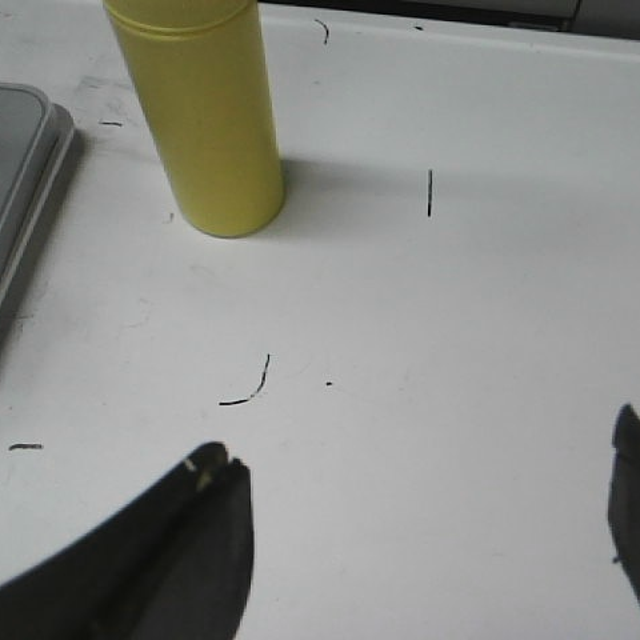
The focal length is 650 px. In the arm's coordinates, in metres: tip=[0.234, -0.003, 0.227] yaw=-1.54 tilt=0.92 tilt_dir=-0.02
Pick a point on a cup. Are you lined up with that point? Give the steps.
Cup: pixel (194, 52)
Where the gripper would land if it went straight down: (401, 626)
Offset right in the picture ≈ -0.089 m
Offset up in the picture ≈ 0.200 m
Picture right, in the arm's axes = (cos(yaw), sin(yaw)) = (cos(-1.54), sin(-1.54)) = (0.031, -1.000)
Picture up, in the arm's axes = (-sin(yaw), cos(yaw)) = (1.000, 0.031)
Move = offset right * picture right + offset up * picture up = -0.089 * (0.031, -1.000) + 0.200 * (1.000, 0.031) = (0.197, 0.095) m
Goal = tip + move = (0.234, -0.003) + (0.197, 0.095) = (0.431, 0.092) m
Distance to move = sqrt(0.197^2 + 0.095^2) = 0.219 m
Lined up (within 0.02 m)? 0.219 >= 0.02, so no
